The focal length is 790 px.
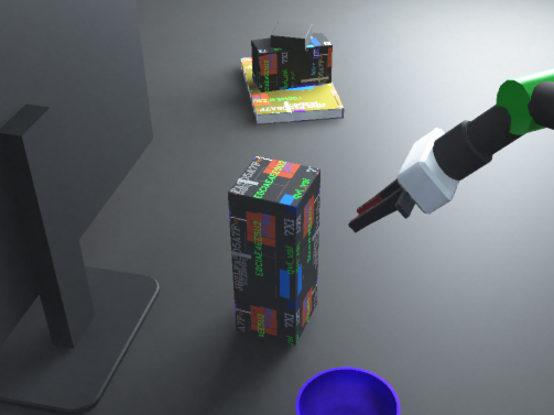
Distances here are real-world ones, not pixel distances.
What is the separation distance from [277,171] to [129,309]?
0.835 feet

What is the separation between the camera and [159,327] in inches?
36.31

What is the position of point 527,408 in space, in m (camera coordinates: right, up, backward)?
(0.265, -0.214, -0.812)

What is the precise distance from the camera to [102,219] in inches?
43.12

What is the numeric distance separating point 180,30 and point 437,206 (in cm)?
95.3

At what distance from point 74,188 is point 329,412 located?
37.3 centimetres

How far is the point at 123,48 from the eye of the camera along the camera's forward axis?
976 millimetres

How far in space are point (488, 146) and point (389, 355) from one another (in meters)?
0.264

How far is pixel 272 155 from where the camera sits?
1.227 meters

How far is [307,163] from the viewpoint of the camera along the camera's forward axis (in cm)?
120.8

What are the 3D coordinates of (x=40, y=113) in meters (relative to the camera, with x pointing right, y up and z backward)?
(-0.220, 0.086, -0.759)

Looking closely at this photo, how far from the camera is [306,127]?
1298mm

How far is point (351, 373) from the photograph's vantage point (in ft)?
2.699

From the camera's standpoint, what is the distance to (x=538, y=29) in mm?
1623

